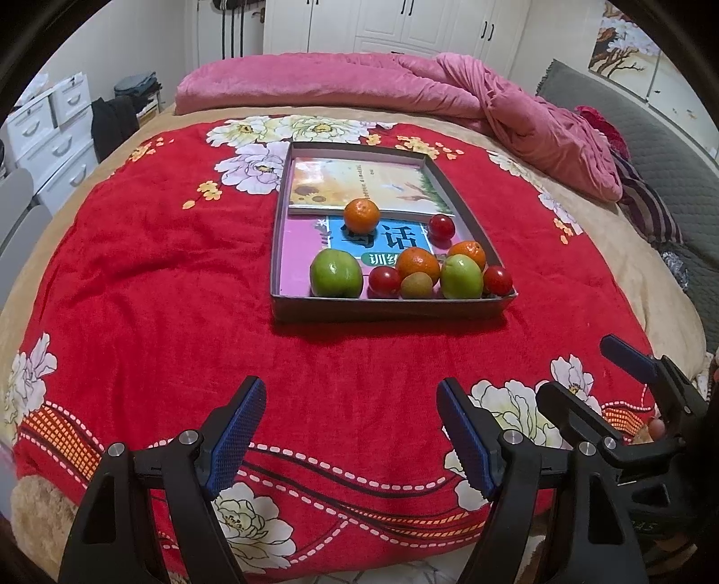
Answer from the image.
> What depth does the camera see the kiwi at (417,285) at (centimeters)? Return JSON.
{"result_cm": 21.7}
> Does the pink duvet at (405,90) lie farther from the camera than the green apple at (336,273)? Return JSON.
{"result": true}
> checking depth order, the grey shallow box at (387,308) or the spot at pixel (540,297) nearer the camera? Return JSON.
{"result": "grey shallow box at (387,308)"}
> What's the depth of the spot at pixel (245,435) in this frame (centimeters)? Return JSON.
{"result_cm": 9.1}
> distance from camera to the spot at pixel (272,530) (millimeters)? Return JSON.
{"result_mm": 140}
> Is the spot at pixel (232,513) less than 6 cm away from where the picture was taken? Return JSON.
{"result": false}
